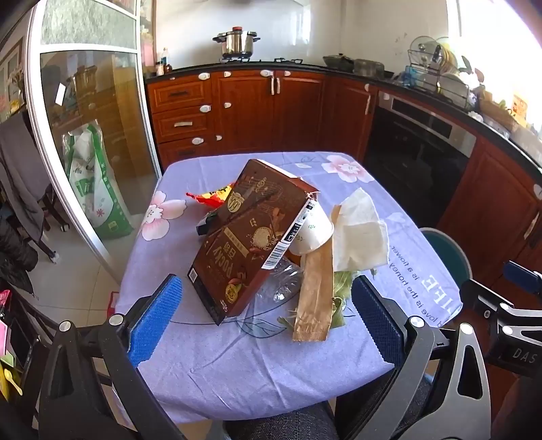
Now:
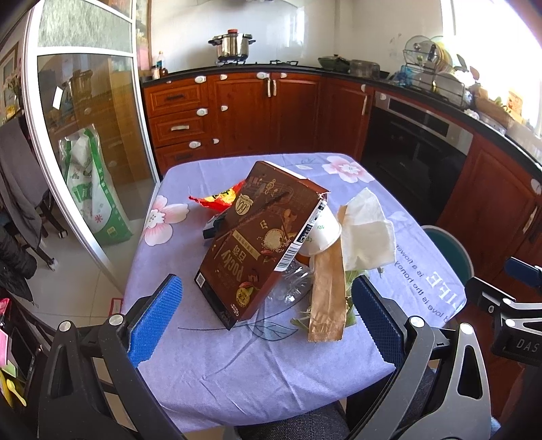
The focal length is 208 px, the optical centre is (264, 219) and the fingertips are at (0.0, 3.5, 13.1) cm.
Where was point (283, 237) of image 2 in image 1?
[271, 236]
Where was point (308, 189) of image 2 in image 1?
[297, 188]
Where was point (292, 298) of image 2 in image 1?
[282, 296]
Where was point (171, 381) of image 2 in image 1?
[160, 373]
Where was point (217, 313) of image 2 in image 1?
[208, 309]
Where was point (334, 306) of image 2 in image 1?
[321, 307]
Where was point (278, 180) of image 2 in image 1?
[269, 179]
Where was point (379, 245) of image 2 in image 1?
[372, 246]
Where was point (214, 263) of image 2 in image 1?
[206, 259]
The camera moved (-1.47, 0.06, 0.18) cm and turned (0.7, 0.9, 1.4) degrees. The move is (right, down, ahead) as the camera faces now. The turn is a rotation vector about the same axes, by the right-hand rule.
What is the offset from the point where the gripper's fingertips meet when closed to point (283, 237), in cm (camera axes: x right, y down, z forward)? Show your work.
In image 1: (271, 236)
Lens distortion: small
Without the rotation = (271, 236) rotated by (-0.7, -0.9, -1.4) degrees = (268, 238)
Disparity in x = 268 - 283 = -15 px
Pixels from centre = 268 - 264 = 4 px
Depth = (focal length * move right - pixels from centre * move ahead) / disparity = (208 * (-1.47) - 4 * 0.18) / (-15) = (-305.76 - 0.72) / (-15) = -306.48 / (-15) = 20.4 cm
Right of the camera = (x - centre x) * depth / focal length = (283 - 264) * 20.4 / 208 = 1.9 cm
Down from the camera = (y - centre y) * depth / focal length = (237 - 219) * 20.4 / 208 = 1.8 cm
Offset = (right, down, depth) - fingertips = (1.9, 1.8, 20.4) - (0.0, 3.5, 13.1) = (1.9, -1.7, 7.3) cm
Between the fingers? no
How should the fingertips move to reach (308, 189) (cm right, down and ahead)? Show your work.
In image 1: (297, 188)
Lens distortion: small
Without the rotation = (297, 188) rotated by (-0.7, -0.9, -1.4) degrees = (293, 190)
Disparity in x = 293 - 308 = -15 px
Pixels from centre = 293 - 264 = 29 px
Depth = (focal length * move right - pixels from centre * move ahead) / disparity = (208 * (-1.47) - 29 * 0.18) / (-15) = (-305.76 - 5.22) / (-15) = -310.98 / (-15) = 20.7 cm
Right of the camera = (x - centre x) * depth / focal length = (308 - 264) * 20.7 / 208 = 4.4 cm
Down from the camera = (y - centre y) * depth / focal length = (189 - 219) * 20.7 / 208 = -3.0 cm
Offset = (right, down, depth) - fingertips = (4.4, -3.0, 20.7) - (0.0, 3.5, 13.1) = (4.4, -6.5, 7.6) cm
Between the fingers? no
